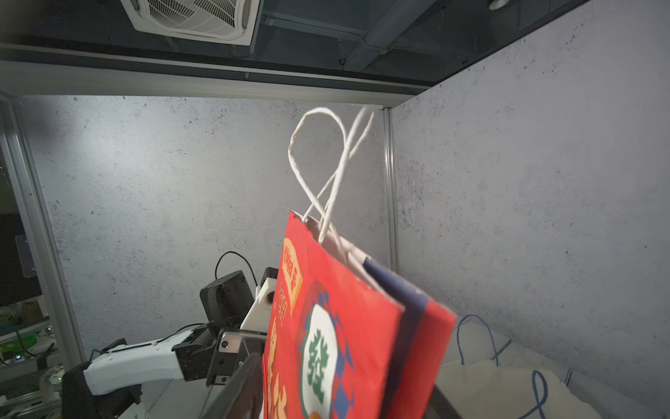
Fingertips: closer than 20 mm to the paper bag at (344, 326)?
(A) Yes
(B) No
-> (B)
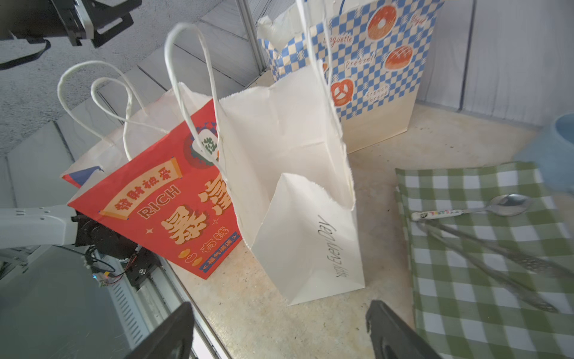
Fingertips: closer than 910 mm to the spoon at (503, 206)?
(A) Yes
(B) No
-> (A)
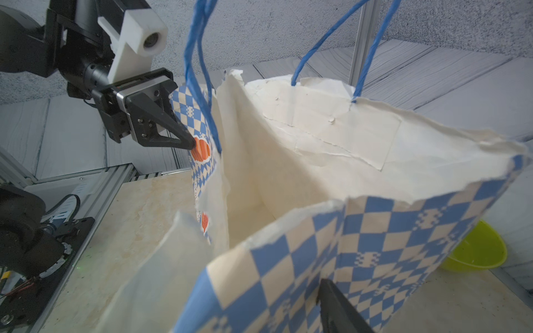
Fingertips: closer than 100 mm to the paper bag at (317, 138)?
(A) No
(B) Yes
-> (A)
